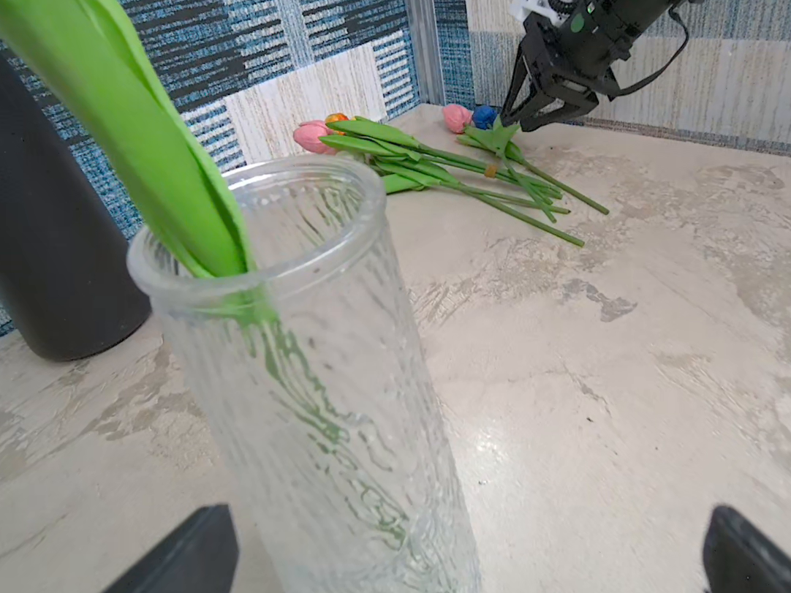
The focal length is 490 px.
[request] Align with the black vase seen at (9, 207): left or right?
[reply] left
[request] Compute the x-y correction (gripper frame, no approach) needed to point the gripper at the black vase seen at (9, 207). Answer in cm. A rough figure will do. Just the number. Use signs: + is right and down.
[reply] [-31, 4]
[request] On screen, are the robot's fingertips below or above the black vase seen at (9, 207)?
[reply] below
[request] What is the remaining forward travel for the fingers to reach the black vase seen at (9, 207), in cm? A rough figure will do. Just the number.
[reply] 26
